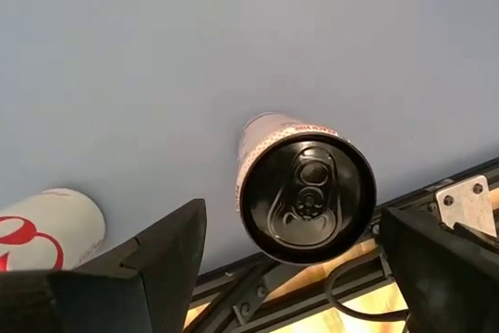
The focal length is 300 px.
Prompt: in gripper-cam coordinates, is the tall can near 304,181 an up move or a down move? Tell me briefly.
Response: In the picture, up.

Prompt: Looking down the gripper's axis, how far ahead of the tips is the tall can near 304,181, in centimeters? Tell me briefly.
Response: 0.9 cm or so.

